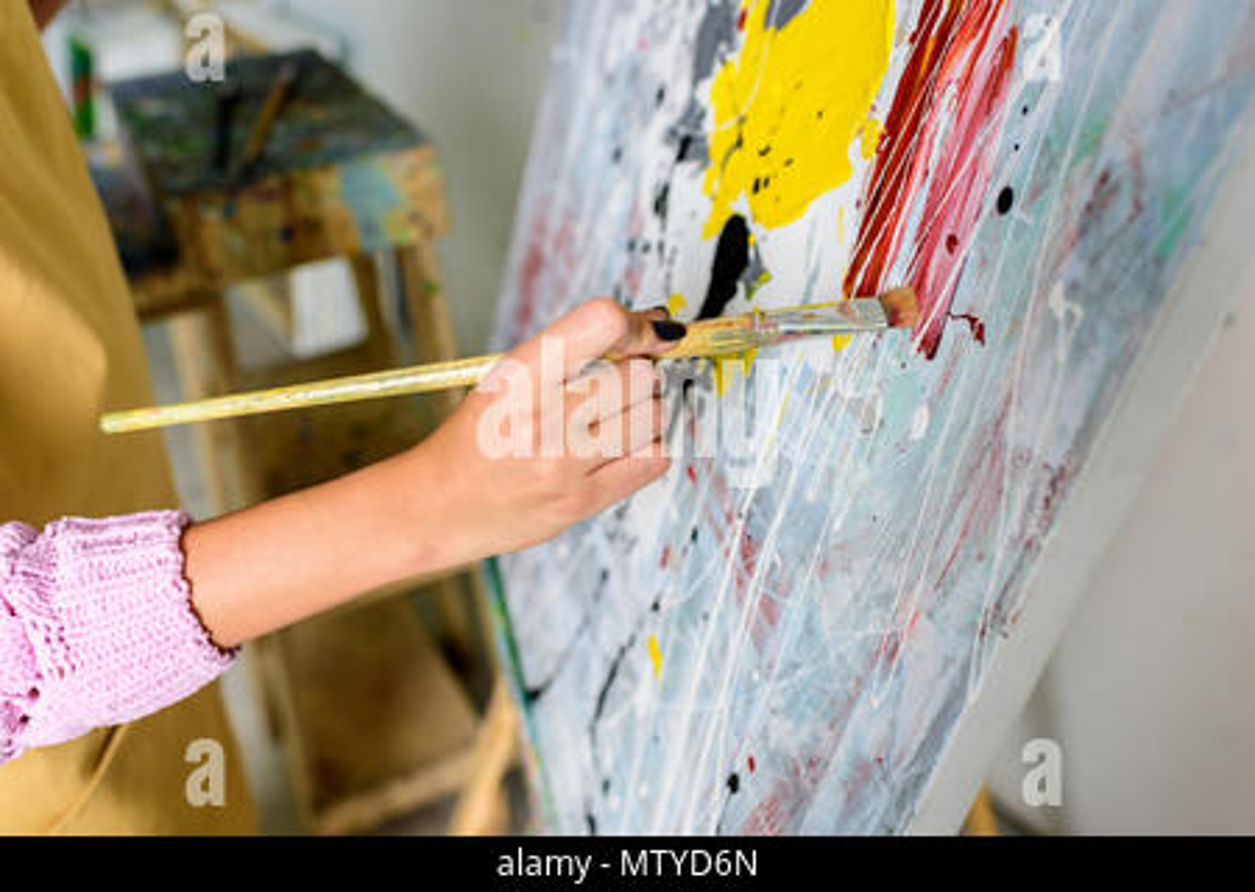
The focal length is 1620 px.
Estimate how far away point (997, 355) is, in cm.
57.4
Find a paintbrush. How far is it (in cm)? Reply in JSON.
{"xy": [481, 366], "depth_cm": 59.9}
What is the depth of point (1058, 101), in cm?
55.0
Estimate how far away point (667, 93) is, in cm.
79.3
